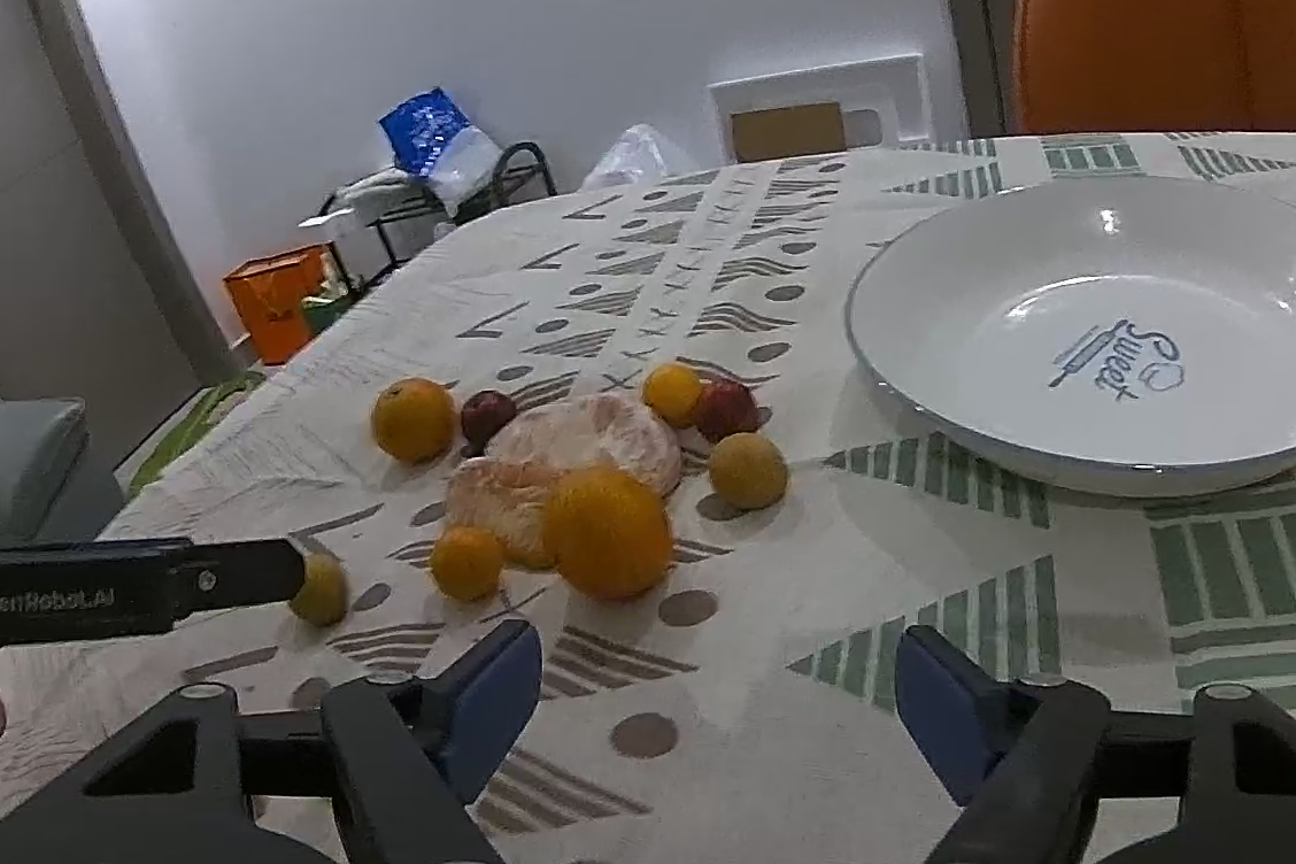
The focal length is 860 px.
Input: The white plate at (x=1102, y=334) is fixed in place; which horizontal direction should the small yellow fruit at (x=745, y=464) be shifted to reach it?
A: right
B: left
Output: A
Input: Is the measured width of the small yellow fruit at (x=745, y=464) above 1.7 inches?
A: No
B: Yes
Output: A
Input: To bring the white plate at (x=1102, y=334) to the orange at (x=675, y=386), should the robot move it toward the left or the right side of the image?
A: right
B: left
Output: B
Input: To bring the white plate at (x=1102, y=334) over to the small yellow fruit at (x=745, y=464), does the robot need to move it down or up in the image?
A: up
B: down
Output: B
